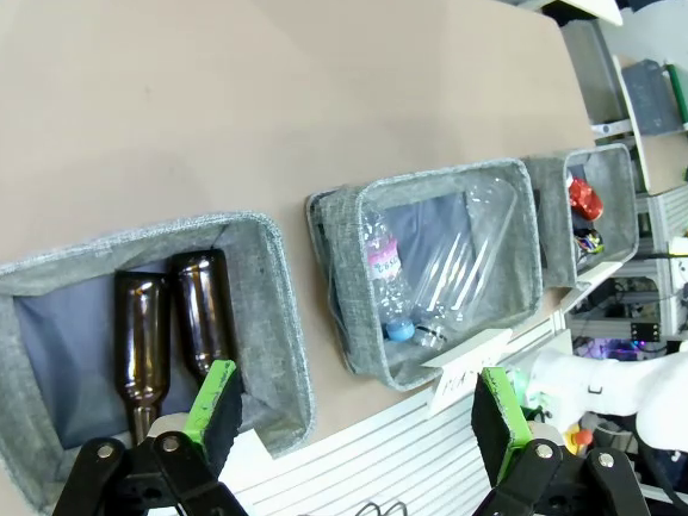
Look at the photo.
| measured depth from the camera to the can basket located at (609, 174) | 759 millimetres |
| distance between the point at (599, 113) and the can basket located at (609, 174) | 2268 millimetres |
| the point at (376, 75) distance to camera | 548 millimetres |
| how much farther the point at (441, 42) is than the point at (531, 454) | 524 millimetres |
